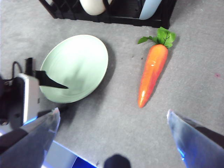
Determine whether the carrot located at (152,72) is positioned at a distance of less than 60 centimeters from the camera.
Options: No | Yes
Yes
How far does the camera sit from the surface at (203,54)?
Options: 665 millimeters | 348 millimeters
348 millimeters
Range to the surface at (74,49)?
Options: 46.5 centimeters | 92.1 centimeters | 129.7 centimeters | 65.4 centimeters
46.5 centimeters
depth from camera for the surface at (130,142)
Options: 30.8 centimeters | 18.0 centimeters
30.8 centimeters
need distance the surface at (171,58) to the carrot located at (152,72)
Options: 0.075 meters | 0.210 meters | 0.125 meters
0.075 meters
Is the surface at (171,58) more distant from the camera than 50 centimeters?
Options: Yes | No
No
